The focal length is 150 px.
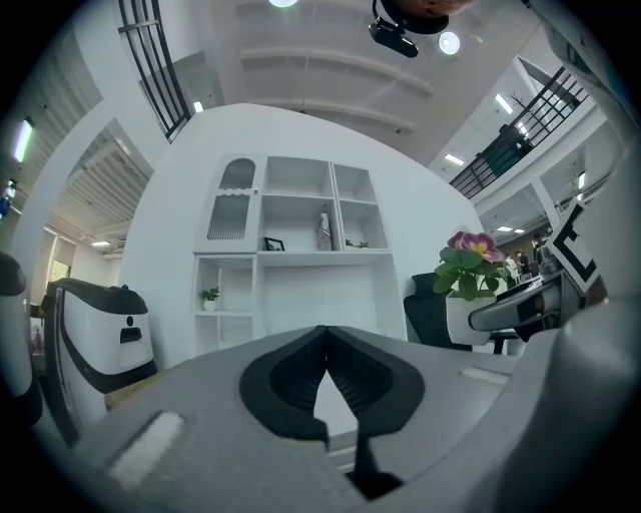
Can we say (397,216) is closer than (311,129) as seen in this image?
Yes

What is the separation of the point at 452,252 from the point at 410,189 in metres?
1.523

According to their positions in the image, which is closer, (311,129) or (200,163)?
(200,163)

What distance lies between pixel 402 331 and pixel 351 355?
2.656 feet

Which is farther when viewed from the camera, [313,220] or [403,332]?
[313,220]

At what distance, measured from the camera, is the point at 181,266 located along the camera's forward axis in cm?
75.4

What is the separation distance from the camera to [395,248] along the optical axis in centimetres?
106.0

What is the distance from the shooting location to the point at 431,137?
11.881 feet

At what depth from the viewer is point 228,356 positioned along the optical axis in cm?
6.3

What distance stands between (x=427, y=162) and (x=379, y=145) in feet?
14.088

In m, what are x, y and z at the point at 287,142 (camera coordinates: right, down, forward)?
(-0.321, -1.077, 1.241)

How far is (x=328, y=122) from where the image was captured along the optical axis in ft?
5.033

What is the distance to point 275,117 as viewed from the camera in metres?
1.403

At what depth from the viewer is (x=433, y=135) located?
11.637ft

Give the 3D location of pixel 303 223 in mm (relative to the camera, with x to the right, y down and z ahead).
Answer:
(-117, -207, 995)

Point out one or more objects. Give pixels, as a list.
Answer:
- flowers (471, 262)

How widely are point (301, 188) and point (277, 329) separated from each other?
96.5cm

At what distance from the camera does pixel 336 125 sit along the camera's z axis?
153.4 centimetres
